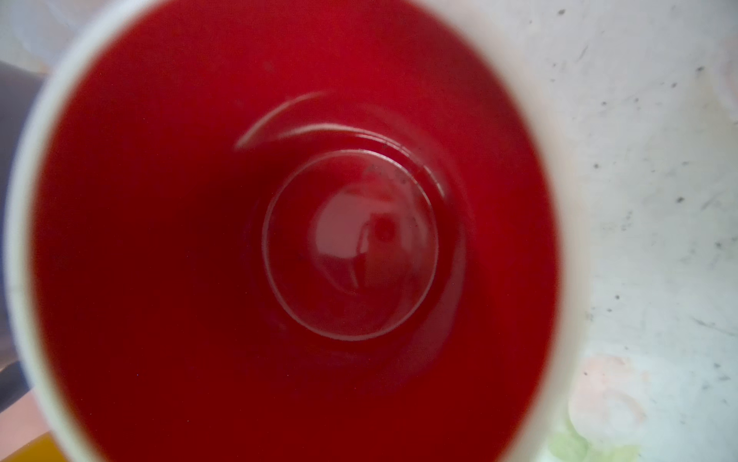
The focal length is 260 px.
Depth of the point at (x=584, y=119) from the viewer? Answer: 0.103 meters
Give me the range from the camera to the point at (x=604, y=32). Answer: 0.098 meters
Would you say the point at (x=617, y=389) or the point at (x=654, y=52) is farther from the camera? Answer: The point at (x=617, y=389)
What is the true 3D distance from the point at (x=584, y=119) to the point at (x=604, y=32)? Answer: 0.029 meters
